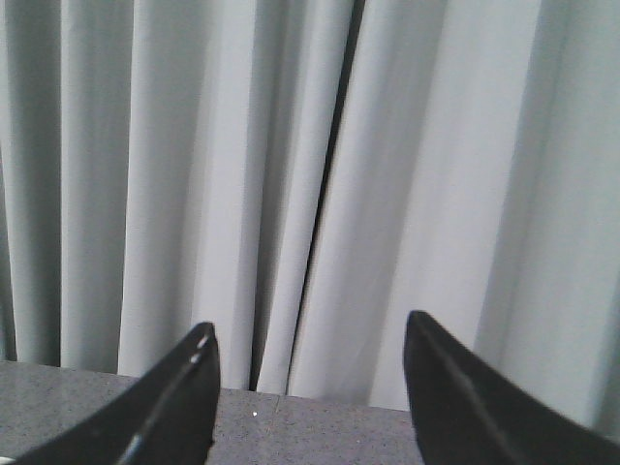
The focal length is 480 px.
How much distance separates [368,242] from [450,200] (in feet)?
0.395

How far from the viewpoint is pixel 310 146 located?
0.602 meters

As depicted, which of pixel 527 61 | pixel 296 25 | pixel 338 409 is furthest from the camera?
pixel 338 409

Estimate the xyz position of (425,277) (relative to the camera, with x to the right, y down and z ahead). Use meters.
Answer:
(0.162, 0.077, 0.651)

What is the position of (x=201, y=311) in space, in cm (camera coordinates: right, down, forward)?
(-14.6, 12.5, 66.4)

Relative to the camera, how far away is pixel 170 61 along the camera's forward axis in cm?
60.5

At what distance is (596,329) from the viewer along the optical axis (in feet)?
2.053

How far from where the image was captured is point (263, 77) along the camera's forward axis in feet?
1.929

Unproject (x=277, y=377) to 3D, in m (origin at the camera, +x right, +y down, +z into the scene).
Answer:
(-0.041, 0.215, 0.660)

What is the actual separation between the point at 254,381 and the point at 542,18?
587 millimetres

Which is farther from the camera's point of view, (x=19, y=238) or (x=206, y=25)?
(x=19, y=238)

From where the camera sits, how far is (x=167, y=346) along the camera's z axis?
69.7 cm

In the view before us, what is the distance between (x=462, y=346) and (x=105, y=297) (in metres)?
0.690

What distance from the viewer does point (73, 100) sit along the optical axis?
0.614 m

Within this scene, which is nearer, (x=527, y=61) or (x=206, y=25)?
(x=527, y=61)

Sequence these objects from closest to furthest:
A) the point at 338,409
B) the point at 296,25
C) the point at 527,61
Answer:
1. the point at 527,61
2. the point at 296,25
3. the point at 338,409

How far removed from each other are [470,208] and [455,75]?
0.170m

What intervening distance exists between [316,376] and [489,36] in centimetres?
49.0

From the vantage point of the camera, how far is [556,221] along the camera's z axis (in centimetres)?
63.4

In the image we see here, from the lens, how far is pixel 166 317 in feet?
2.250

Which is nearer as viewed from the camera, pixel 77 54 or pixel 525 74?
pixel 525 74

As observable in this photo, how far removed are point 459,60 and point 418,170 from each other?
0.144 m

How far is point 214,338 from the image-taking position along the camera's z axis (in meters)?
0.105
